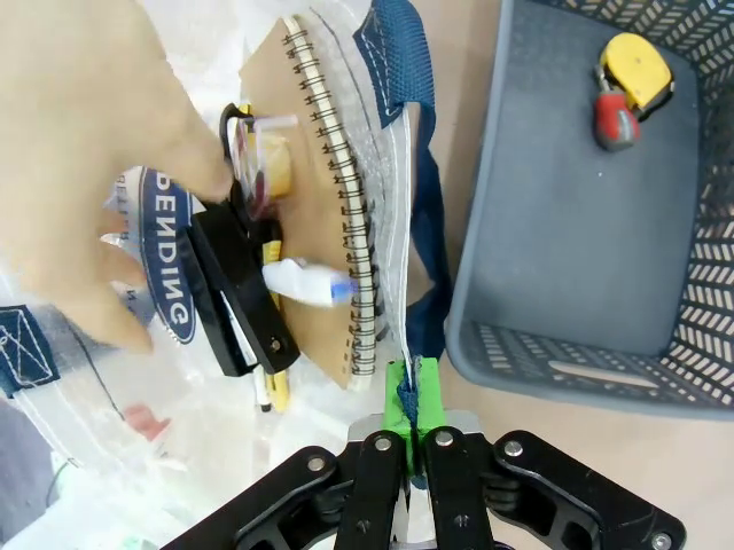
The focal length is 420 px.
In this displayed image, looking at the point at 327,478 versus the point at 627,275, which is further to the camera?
the point at 627,275

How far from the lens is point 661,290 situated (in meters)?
0.334

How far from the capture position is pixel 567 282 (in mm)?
339

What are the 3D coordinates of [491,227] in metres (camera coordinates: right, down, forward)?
(0.104, -0.047, 0.339)

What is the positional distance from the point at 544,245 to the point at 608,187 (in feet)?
0.290

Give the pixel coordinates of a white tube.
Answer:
(301, 281)

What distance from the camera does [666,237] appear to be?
0.330 metres

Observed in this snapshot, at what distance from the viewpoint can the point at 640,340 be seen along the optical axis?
339 millimetres

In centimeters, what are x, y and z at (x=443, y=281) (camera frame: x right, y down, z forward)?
(5.9, -0.2, 32.2)

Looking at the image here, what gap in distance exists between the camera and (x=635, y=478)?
0.349 meters

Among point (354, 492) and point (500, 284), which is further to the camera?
point (500, 284)

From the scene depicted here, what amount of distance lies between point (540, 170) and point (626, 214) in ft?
0.317

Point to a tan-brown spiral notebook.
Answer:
(315, 150)

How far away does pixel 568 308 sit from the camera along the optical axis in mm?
340

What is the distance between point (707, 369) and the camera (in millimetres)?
268

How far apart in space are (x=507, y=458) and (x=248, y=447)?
0.304 m

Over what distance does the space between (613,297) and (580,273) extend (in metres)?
0.042

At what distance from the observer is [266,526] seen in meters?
0.085
